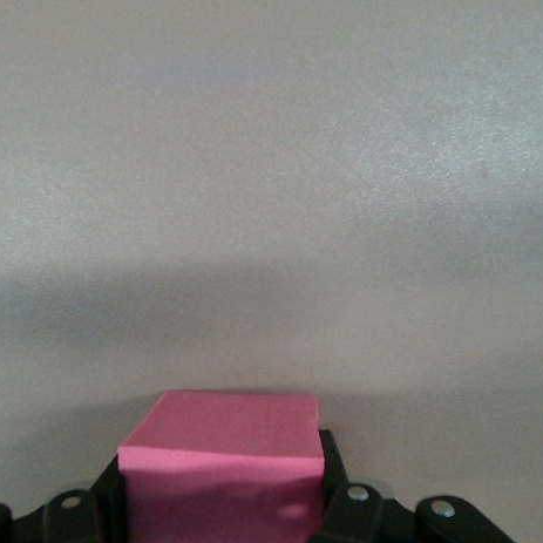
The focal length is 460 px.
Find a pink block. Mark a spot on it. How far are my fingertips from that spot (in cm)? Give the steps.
Where the fingertips would meet: at (230, 448), depth ≈ 16.4 cm
Pink block: at (223, 468), depth ≈ 12.0 cm
Ahead = object depth − fingertip depth = 12.0 − 16.4 = -4.4 cm
Right of the fingertips ≈ 0.1 cm
Down from the fingertips ≈ -1.1 cm
Distance = √(ahead² + right² + down²) = √((-4.4)² + 0.1² + (-1.1)²) = 4.5 cm
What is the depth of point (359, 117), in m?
0.164
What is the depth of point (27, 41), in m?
0.167
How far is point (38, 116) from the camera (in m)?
0.170
